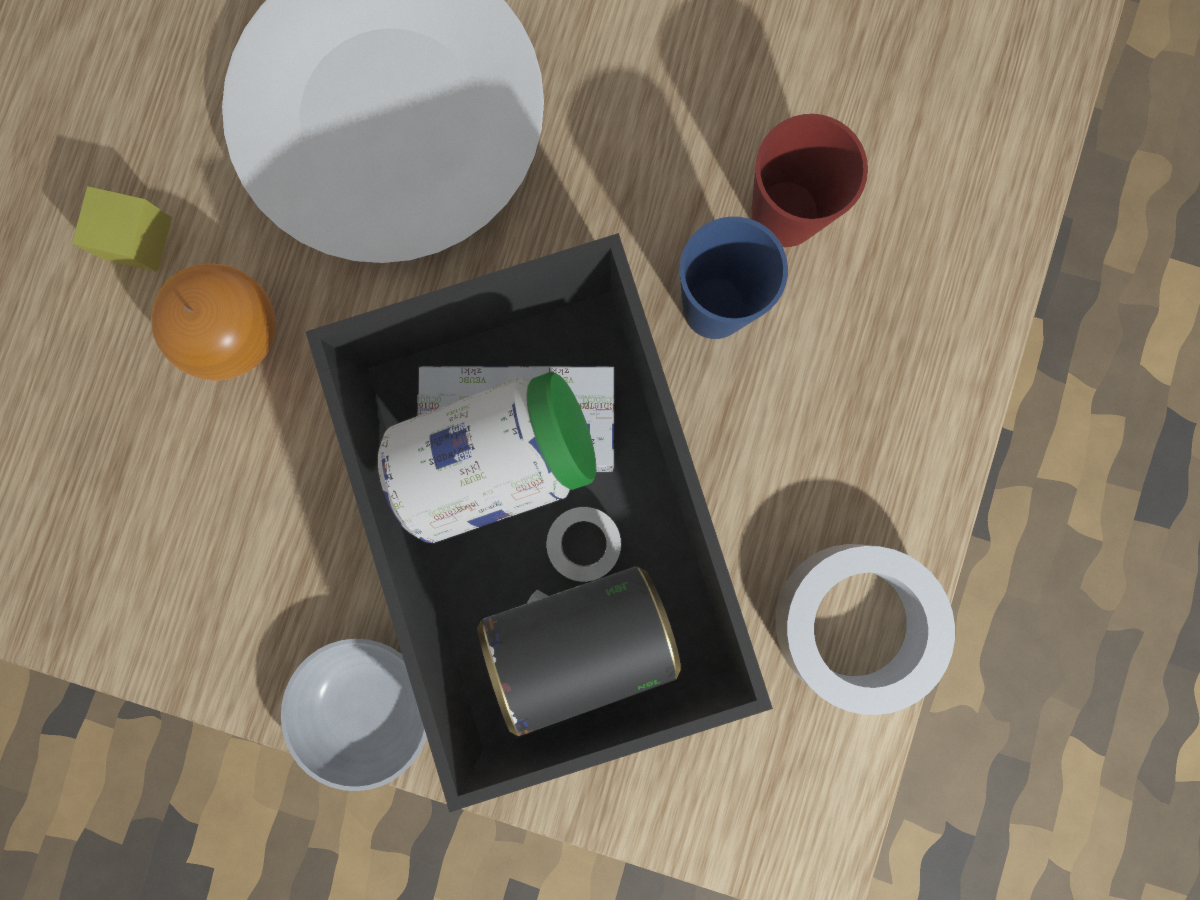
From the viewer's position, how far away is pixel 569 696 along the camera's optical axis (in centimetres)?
57.8

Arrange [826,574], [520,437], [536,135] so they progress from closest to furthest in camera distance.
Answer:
[520,437], [826,574], [536,135]

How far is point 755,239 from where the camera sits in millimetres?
628

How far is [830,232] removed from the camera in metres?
0.722

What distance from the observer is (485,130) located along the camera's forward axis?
0.723 metres

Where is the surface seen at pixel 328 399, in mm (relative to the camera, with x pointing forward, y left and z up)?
(596, 164, 31)

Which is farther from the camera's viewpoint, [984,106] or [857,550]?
[984,106]

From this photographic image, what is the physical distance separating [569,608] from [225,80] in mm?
456

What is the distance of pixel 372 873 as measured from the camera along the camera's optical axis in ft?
4.289

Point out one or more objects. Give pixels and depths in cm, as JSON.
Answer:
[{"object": "cup", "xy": [730, 275], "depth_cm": 70.3}, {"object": "cube", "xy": [122, 229], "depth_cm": 68.5}]

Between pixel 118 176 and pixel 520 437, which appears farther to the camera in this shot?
pixel 118 176

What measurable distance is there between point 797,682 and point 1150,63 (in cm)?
115.5

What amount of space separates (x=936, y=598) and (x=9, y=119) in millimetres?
752

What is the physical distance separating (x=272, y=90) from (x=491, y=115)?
0.161 m

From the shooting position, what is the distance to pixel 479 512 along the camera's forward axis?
567mm

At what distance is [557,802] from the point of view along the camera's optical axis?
2.284ft

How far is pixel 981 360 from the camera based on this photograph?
714mm

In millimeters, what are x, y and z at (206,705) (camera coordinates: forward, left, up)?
(703, 281, -182)
